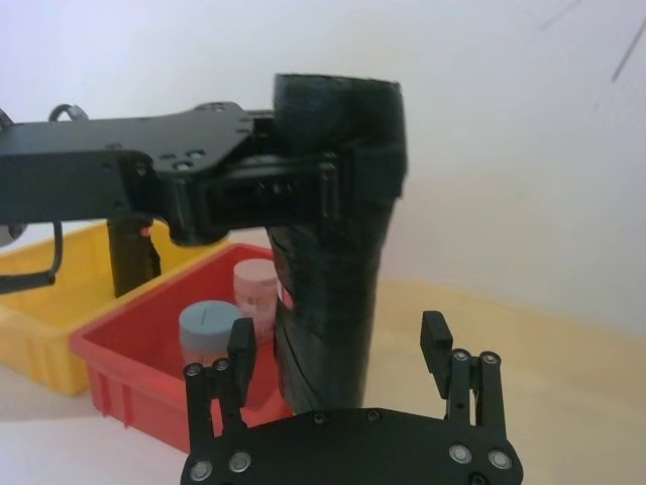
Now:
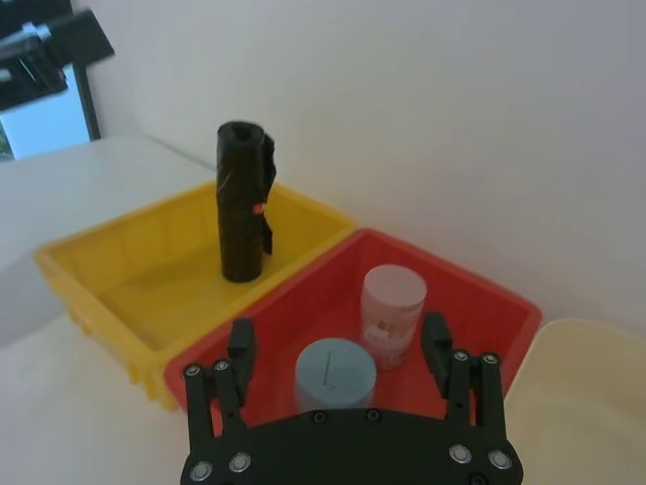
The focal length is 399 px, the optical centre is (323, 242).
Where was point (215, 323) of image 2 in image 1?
[111, 307]
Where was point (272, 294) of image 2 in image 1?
[159, 287]
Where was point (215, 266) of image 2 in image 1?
[108, 292]
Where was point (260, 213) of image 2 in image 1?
[147, 236]
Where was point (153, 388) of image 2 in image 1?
[54, 374]
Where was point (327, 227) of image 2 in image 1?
[206, 247]
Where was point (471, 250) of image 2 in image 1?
hidden
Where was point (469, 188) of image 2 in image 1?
hidden
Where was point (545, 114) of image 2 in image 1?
hidden
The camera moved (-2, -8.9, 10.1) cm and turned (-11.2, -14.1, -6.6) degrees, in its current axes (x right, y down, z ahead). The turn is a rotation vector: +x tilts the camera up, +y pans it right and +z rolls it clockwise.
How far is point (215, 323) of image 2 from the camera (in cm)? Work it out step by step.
In image 1: (111, 307)
Lens distortion: small
Corrected for the turn = (111, 307) rotated by (11.2, 14.1, 6.6) degrees = (224, 209)
Parallax in y = 209 - 323 = -114 px
Pixels from centre = 209 - 242 = -33 px
Depth = (focal length × move down - pixels from centre × move ahead) / parallax = (399 × (-8.9) - (-33) × 10.1) / (-114) = (-3551.1 - (-333.3)) / (-114) = -3217.8 / (-114) = 28.2 cm
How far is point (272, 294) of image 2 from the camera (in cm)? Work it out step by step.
In image 1: (159, 287)
Lens distortion: small
Corrected for the turn = (159, 287) rotated by (11.2, 14.1, 6.6) degrees = (266, 196)
Parallax in y = 196 - 294 = -98 px
Pixels from centre = 196 - 242 = -46 px
Depth = (focal length × move down - pixels from centre × move ahead) / parallax = (399 × (-8.9) - (-46) × 10.1) / (-98) = (-3551.1 - (-464.6)) / (-98) = -3086.5 / (-98) = 31.5 cm
